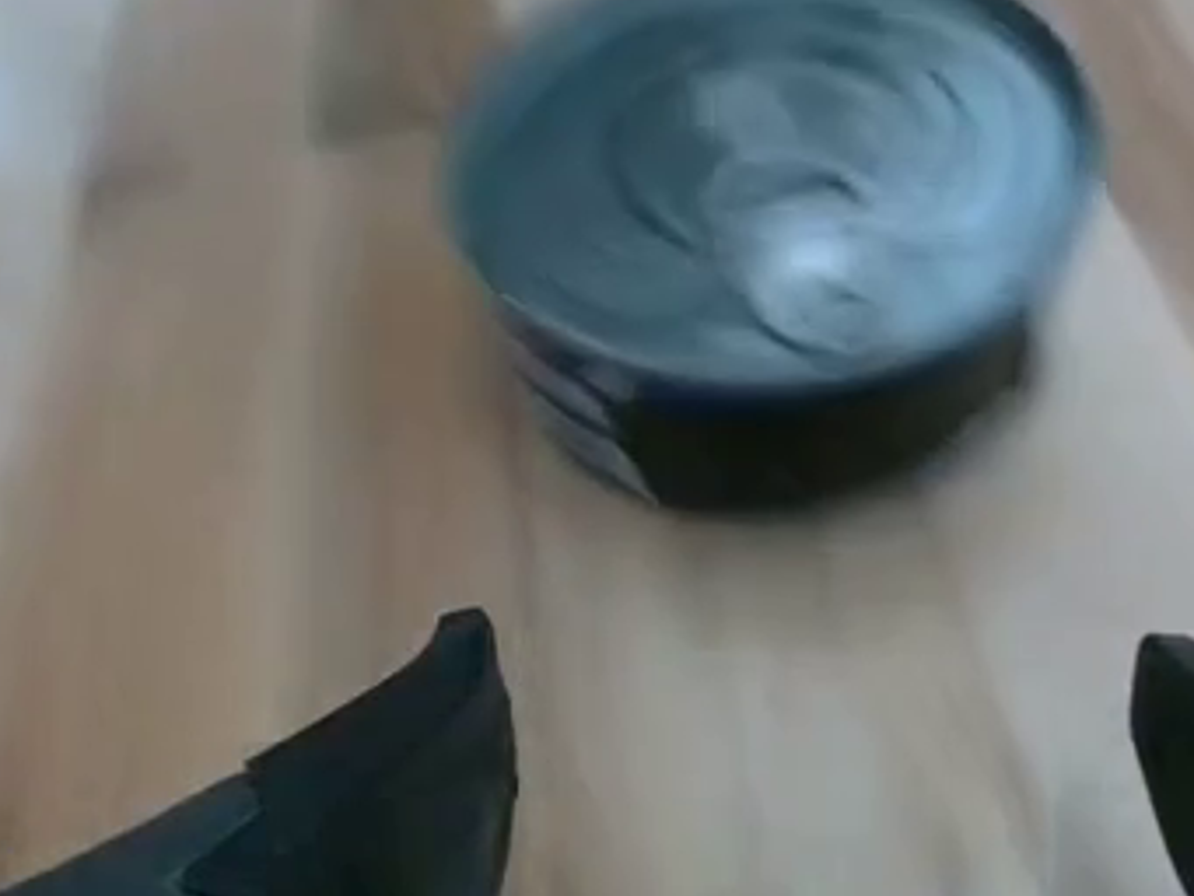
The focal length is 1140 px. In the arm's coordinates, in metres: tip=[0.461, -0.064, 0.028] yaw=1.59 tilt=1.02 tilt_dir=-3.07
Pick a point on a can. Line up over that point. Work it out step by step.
Can: pixel (779, 141)
Where the gripper would land: (843, 787)
Error right in the picture ≈ -0.004 m
Error up in the picture ≈ 0.074 m
Picture right, in the arm's axes = (cos(yaw), sin(yaw)) = (cos(1.59), sin(1.59)) = (-0.019, 1.000)
Picture up, in the arm's axes = (-sin(yaw), cos(yaw)) = (-1.000, -0.019)
Move = error right × picture right + error up × picture up = -0.004 × (-0.019, 1.000) + 0.074 × (-1.000, -0.019) = (-0.074, -0.005) m
Goal = tip + move = (0.461, -0.064) + (-0.074, -0.005) = (0.387, -0.069) m
Distance to move = √((-0.074)² + (-0.005)²) = 0.074 m
Lined up already (within 0.02 m)? 0.074 ≥ 0.02, so no
